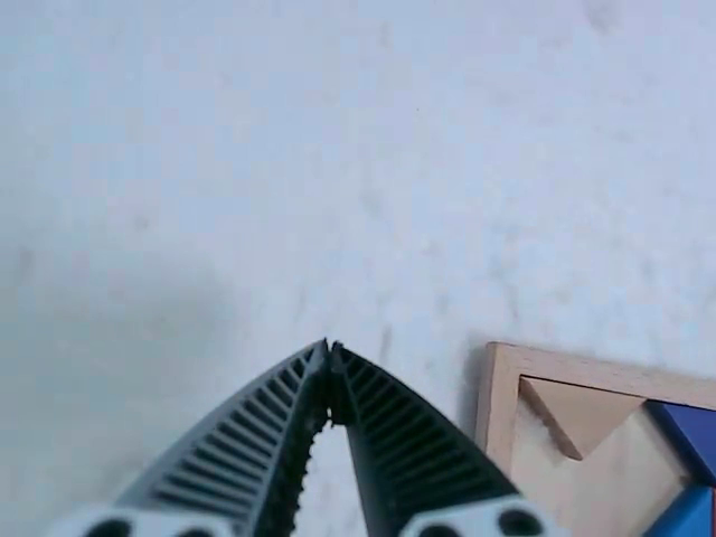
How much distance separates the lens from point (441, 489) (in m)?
0.083

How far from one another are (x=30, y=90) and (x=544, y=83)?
187 mm

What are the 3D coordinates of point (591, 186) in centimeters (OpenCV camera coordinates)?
(9.2, -3.3, 20.1)

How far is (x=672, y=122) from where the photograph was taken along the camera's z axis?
0.709 ft

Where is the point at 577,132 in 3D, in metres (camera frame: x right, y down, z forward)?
(0.088, -0.056, 0.205)

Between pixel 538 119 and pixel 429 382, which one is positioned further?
pixel 538 119

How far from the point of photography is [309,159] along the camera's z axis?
0.178 m

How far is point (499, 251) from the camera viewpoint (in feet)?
0.613

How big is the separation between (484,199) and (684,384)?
9.8 centimetres

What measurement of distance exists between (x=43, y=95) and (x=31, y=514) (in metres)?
0.127

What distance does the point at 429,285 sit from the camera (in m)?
0.178

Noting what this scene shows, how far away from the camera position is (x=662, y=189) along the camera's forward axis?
20.8cm

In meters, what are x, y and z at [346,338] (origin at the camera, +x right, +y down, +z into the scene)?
(-0.004, 0.023, 0.168)

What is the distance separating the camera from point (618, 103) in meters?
0.212

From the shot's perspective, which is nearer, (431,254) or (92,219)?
(92,219)

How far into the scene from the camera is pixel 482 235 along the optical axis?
0.612ft

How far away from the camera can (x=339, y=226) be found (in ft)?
0.576

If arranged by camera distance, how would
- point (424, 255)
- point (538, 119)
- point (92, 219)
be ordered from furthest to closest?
point (538, 119) > point (424, 255) > point (92, 219)

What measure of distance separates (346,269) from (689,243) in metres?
0.142

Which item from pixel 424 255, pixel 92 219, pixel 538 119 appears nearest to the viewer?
pixel 92 219

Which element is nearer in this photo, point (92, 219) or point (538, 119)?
point (92, 219)

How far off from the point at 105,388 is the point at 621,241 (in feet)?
0.623
